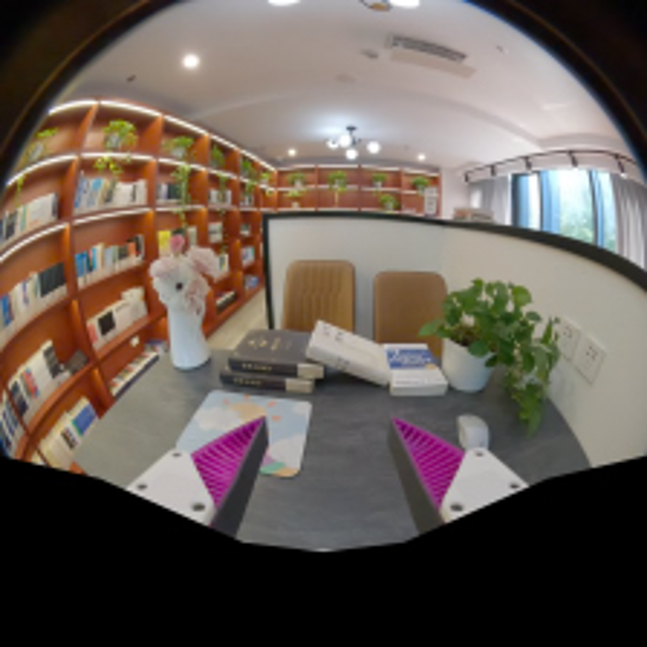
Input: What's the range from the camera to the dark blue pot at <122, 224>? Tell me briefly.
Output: I can't find the dark blue pot in this picture.
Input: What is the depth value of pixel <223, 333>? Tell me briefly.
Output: It's 276.5 cm away.
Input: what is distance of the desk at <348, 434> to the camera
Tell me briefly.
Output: Somewhere near 45.4 cm.
